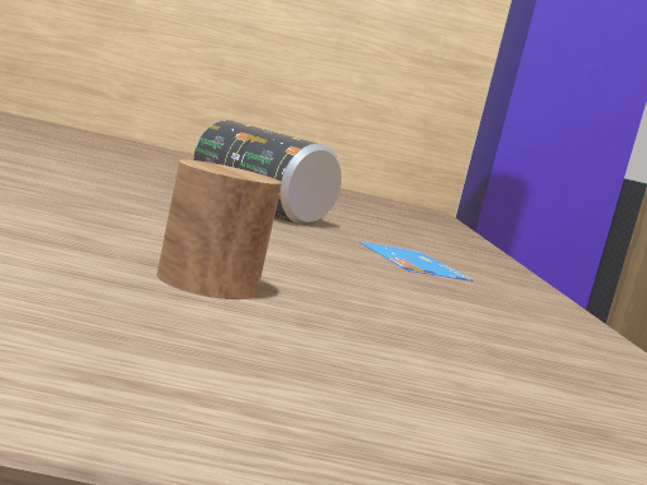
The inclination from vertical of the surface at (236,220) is 0°.
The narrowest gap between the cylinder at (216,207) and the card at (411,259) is 16.8 cm.
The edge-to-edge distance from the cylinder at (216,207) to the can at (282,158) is 20.8 cm.
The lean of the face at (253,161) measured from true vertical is 14°.
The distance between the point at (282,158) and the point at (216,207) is 26.5 cm.
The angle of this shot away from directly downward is 81°.
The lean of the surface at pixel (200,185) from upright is 0°.
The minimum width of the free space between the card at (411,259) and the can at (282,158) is 4.4 cm.
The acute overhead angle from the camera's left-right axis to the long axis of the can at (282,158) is 44°.
